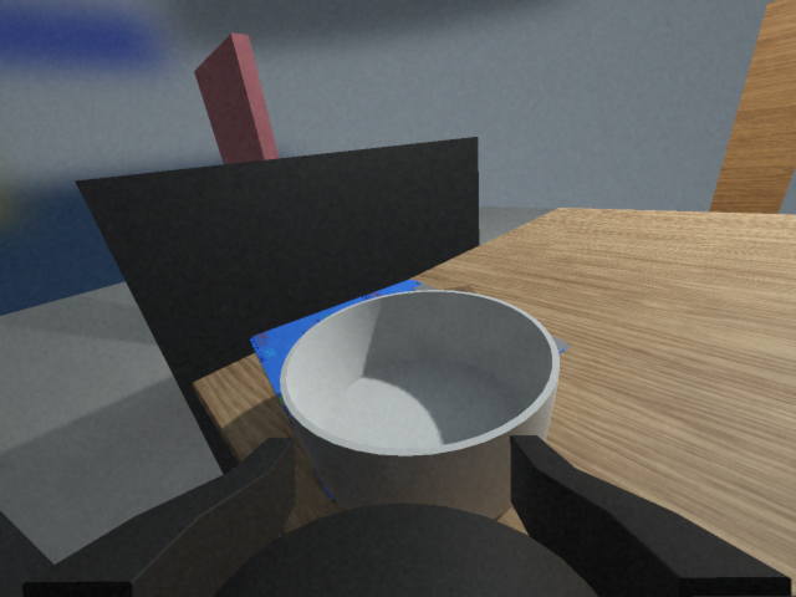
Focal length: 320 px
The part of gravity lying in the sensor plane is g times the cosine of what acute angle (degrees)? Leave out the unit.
24

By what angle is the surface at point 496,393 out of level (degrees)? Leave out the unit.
0

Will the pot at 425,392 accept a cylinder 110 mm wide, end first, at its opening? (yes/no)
yes

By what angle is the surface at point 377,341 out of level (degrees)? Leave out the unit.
84

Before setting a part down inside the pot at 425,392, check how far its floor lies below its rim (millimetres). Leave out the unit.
89

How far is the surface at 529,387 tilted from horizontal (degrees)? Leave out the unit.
83

